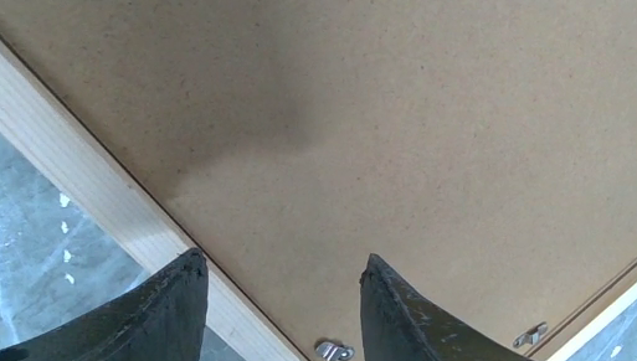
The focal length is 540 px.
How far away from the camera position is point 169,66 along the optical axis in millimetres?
157

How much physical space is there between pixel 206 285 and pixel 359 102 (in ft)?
0.279

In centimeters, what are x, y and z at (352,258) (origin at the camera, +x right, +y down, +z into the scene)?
(1.4, 3.2, 21.8)

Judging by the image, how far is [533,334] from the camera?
0.303 metres

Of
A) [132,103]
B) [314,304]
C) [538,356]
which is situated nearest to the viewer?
[132,103]

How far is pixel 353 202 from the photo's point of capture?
0.678 feet

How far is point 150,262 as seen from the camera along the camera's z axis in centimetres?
16.7

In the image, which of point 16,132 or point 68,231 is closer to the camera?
point 16,132

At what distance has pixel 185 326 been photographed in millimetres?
117

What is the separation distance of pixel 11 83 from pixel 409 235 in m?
0.156

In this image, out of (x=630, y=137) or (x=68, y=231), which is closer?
(x=68, y=231)

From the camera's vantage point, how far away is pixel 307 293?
216 mm

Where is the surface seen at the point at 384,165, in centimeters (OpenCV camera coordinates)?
(2.5, -0.6, 20.6)

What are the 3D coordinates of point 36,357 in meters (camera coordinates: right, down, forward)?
(-0.040, 0.025, 0.074)

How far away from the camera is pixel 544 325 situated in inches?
12.02

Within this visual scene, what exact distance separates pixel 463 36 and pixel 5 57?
0.148 meters

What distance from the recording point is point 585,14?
0.720ft

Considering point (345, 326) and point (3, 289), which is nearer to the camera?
point (3, 289)

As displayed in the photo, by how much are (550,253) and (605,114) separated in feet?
0.244

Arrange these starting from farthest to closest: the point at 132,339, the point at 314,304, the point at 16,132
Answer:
the point at 314,304 > the point at 16,132 > the point at 132,339

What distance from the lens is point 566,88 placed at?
233mm

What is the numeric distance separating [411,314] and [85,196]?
99 millimetres
